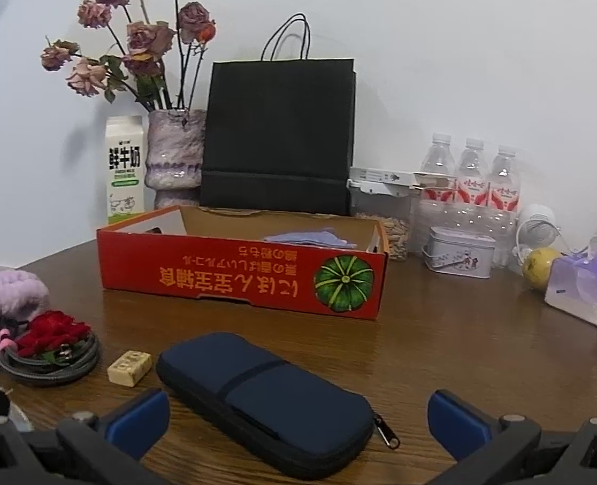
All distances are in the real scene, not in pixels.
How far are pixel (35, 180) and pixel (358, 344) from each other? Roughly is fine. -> 1019 mm
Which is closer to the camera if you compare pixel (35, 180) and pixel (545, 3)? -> pixel (545, 3)
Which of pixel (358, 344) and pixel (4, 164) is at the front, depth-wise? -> pixel (358, 344)
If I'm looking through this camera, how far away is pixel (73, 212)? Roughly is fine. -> 919 mm
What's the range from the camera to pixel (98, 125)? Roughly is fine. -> 855 mm
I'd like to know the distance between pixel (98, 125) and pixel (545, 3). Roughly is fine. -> 1025 mm
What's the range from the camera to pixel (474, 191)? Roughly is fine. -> 654 mm
